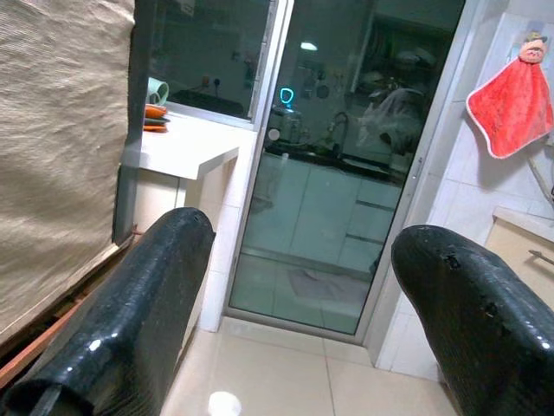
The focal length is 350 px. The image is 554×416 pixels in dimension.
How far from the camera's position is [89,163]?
409mm

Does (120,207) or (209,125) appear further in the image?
(209,125)

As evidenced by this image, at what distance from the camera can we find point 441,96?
113.8 centimetres

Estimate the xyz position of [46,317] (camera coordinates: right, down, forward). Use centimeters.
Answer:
(-24.3, 11.8, 38.8)

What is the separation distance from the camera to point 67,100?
351 mm

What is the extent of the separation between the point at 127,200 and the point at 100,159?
0.112 meters

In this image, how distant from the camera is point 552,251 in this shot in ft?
2.929

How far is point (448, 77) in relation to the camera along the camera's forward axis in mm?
1123

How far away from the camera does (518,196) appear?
1.070 m

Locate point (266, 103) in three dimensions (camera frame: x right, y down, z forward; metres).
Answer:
(-0.019, -0.324, 1.105)

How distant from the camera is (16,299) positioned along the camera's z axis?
0.340m

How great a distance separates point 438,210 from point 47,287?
106.6cm

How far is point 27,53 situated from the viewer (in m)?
0.296

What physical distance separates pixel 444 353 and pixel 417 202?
1202mm

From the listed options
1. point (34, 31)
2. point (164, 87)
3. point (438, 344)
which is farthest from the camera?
point (164, 87)

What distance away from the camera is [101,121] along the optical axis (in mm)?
418

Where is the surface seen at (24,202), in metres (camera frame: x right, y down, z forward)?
(-0.223, -0.005, 0.324)

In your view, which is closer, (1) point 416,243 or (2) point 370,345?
(1) point 416,243

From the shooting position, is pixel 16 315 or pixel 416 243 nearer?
pixel 416 243

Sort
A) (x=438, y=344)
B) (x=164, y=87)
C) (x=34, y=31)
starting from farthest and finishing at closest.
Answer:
(x=164, y=87) → (x=34, y=31) → (x=438, y=344)

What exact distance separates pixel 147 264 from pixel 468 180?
3.931 ft

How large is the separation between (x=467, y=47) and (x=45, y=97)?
3.858ft

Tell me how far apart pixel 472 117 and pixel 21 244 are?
112.2cm
